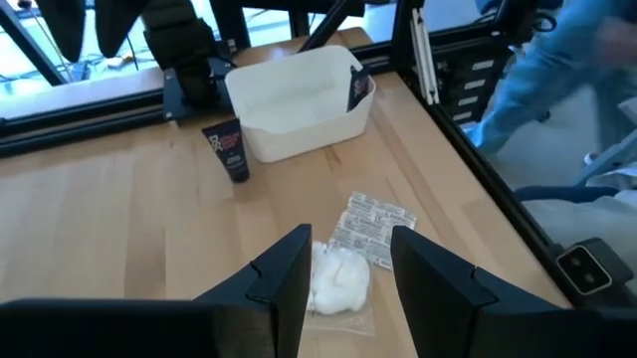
[request] how much left or right till im lined up with the tube
(Unit: centimetres) Round it. Return JSON. Positive means right.
[reply] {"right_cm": -13}
[request] Distance from the jaw tips to the tube along the approach axis? (Unit: centimetres) Round it. Return JSON.
[reply] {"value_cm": 29}
